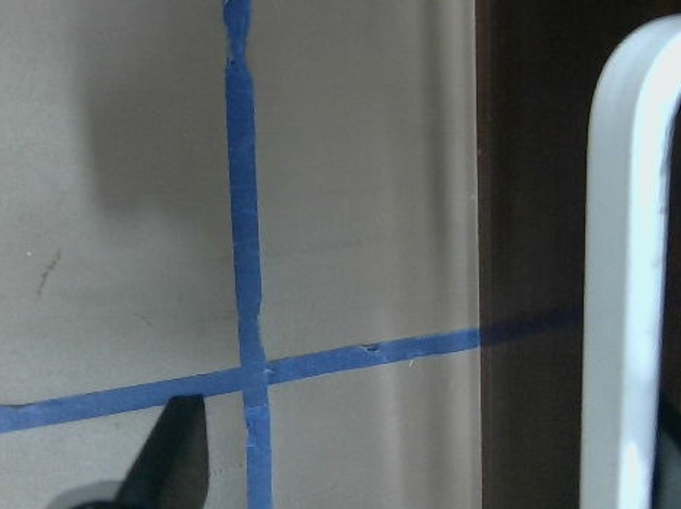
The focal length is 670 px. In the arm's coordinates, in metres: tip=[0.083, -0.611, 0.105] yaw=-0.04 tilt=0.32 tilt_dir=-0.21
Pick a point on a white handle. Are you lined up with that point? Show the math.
White handle: pixel (645, 79)
Spot straight below the gripper: (298, 265)
Gap right in the picture ≈ 0.037 m
Gap up in the picture ≈ 0.078 m
Picture right, in the arm's axes = (cos(yaw), sin(yaw)) = (cos(-0.04), sin(-0.04)) = (0.999, -0.040)
Picture up, in the arm's axes = (-sin(yaw), cos(yaw)) = (0.040, 0.999)
Move = gap right × picture right + gap up × picture up = 0.037 × (0.999, -0.040) + 0.078 × (0.040, 0.999) = (0.040, 0.076) m
Goal = tip + move = (0.083, -0.611) + (0.040, 0.076) = (0.123, -0.535) m
Length of the move = √(0.040² + 0.076²) = 0.086 m
Lined up (within 0.02 m)? 0.086 ≥ 0.02, so no
